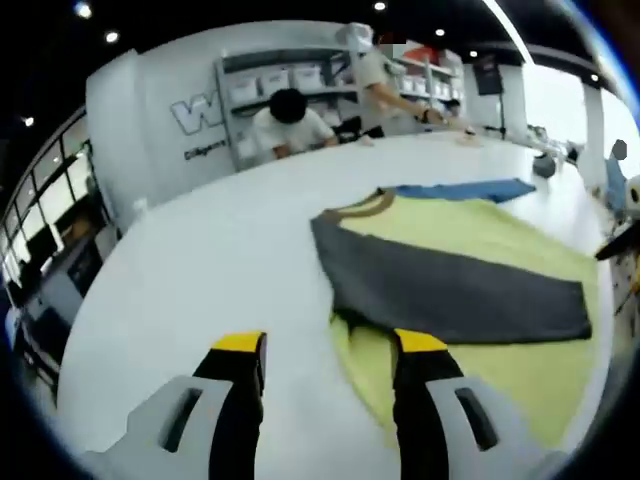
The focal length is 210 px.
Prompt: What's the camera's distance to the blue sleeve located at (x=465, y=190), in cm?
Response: Approximately 36.6 centimeters

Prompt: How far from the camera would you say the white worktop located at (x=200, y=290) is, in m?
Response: Approximately 0.241 meters

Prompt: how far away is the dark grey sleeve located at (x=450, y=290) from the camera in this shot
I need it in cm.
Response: Approximately 17.8 centimeters

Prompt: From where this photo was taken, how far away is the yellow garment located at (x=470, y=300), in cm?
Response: Approximately 16.2 centimeters

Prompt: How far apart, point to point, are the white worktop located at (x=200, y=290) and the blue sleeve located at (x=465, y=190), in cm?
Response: Approximately 50.4 centimeters

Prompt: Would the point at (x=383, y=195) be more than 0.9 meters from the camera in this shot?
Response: No

